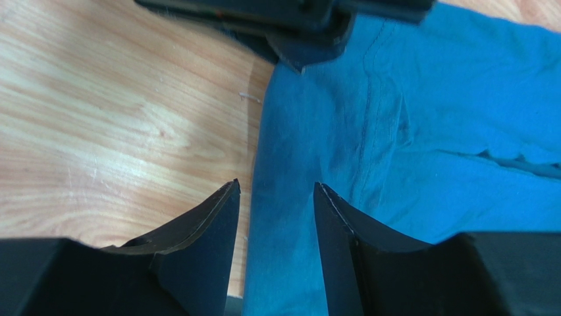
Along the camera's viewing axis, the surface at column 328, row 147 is 17.2 centimeters out.
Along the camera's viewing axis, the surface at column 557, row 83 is 21.3 centimeters out.
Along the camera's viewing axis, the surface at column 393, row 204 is 18.7 centimeters out.
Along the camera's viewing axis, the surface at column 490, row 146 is 20.0 centimeters out.
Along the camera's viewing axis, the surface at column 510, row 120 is 20.6 centimeters out.
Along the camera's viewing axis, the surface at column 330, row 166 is 17.3 centimeters out.
